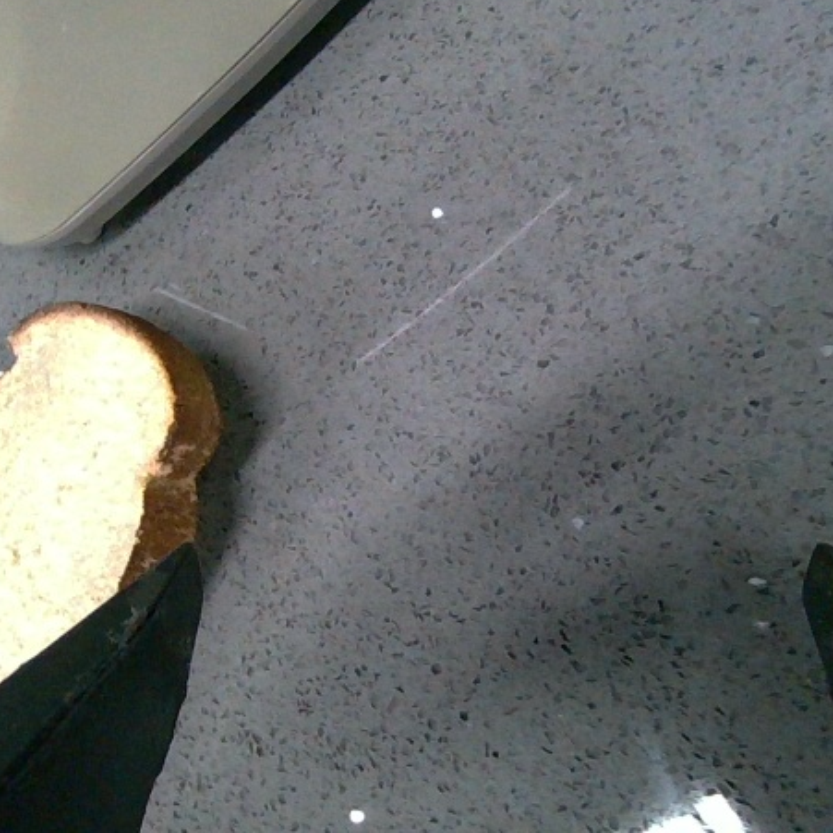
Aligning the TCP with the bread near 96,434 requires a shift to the left.
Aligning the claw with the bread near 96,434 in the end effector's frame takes 4 in left and 2 in down.
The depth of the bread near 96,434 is 8 in.
